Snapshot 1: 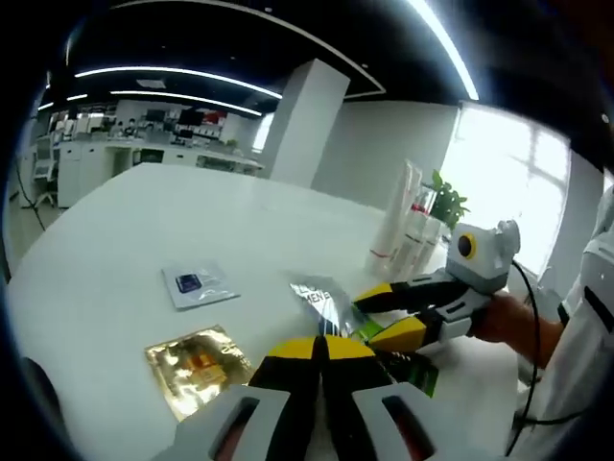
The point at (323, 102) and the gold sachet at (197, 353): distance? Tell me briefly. 3177 millimetres or so.
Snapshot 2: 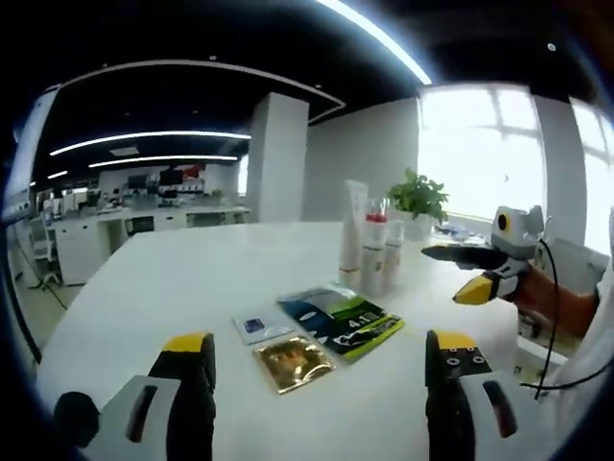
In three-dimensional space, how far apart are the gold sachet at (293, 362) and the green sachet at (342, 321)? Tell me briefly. Estimated: 96 millimetres.
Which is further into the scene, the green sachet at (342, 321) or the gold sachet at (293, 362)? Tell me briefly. The green sachet, I'd say.
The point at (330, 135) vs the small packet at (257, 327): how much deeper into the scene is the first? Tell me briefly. Estimated 3015 millimetres.
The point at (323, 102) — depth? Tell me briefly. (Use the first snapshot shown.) I'd estimate 2473 millimetres.
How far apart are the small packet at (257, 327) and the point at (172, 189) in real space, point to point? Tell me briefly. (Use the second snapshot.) I get 5013 millimetres.
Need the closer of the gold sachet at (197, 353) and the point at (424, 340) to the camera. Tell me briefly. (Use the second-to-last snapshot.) The gold sachet at (197, 353), by the look of it.
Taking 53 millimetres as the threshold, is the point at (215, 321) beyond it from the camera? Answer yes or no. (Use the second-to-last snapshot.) yes
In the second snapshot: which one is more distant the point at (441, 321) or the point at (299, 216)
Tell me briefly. The point at (299, 216).
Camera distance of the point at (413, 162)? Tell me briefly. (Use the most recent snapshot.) Around 2270 millimetres.
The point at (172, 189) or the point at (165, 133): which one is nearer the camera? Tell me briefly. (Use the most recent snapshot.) The point at (165, 133) is in front.
